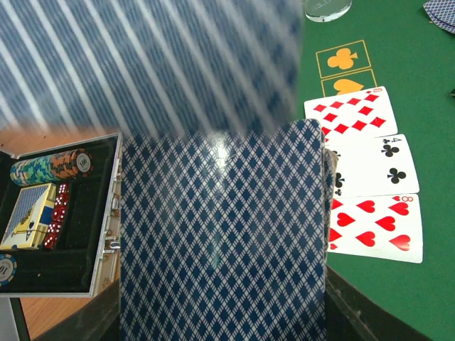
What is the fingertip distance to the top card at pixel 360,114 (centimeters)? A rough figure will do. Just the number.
26

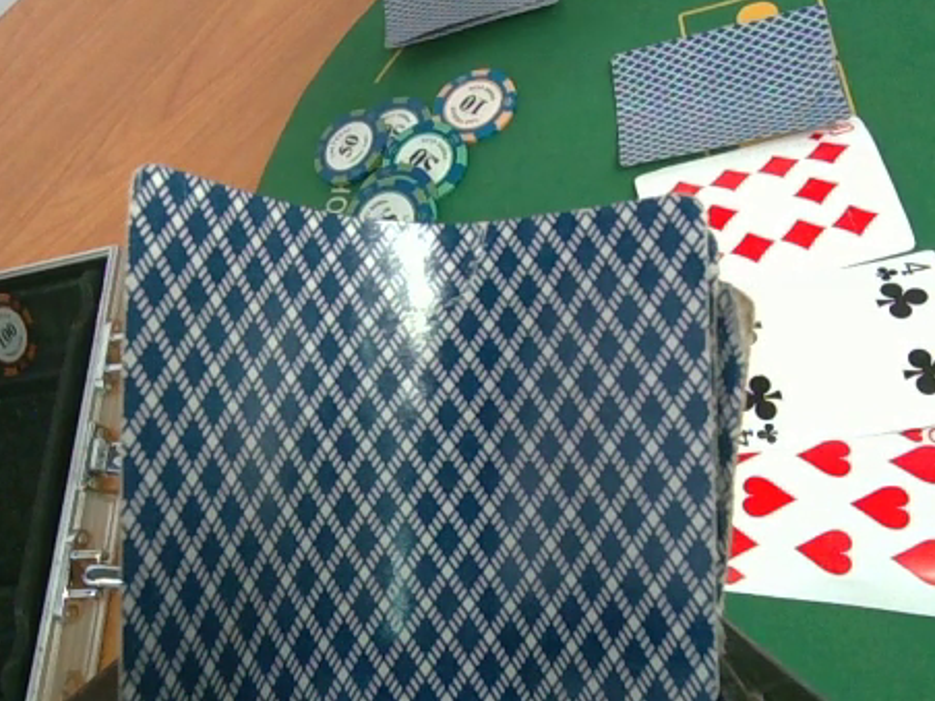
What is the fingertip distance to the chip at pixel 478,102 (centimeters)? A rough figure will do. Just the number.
31

